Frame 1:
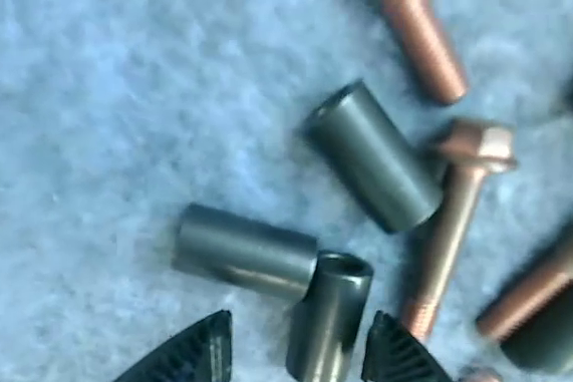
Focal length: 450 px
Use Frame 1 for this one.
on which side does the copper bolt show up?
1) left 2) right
2

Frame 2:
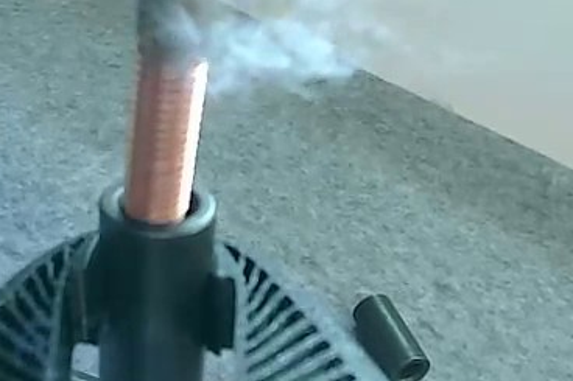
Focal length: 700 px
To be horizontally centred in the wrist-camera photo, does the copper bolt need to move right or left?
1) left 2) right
2

